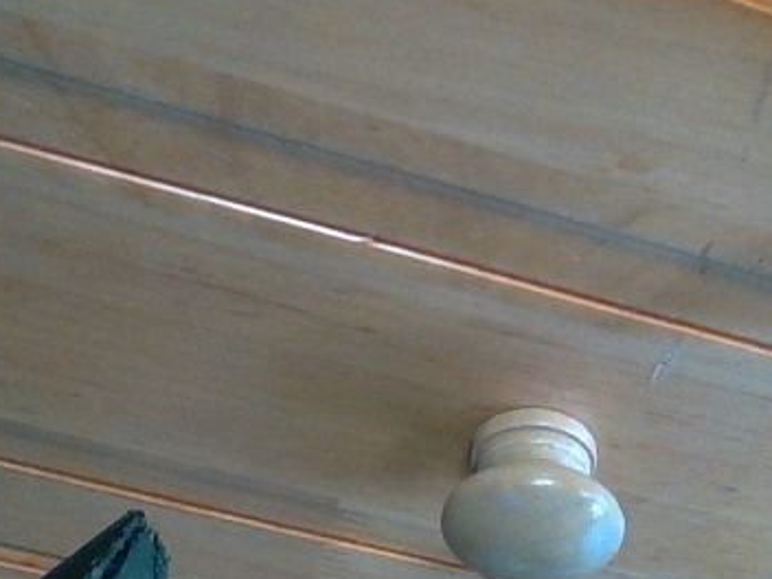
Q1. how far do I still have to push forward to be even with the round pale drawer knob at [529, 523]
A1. 1.3 cm

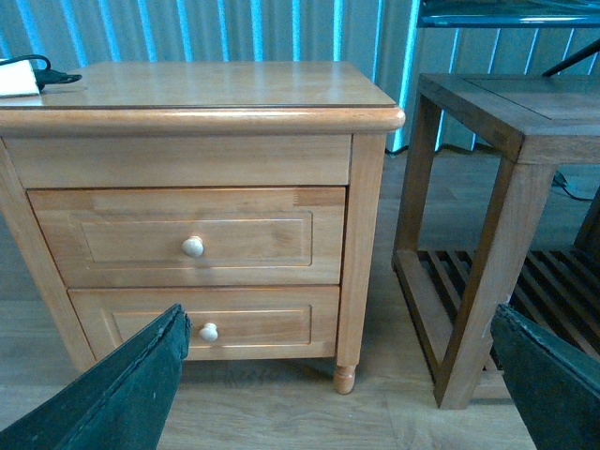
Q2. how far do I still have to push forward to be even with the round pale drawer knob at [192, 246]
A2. 30.3 cm

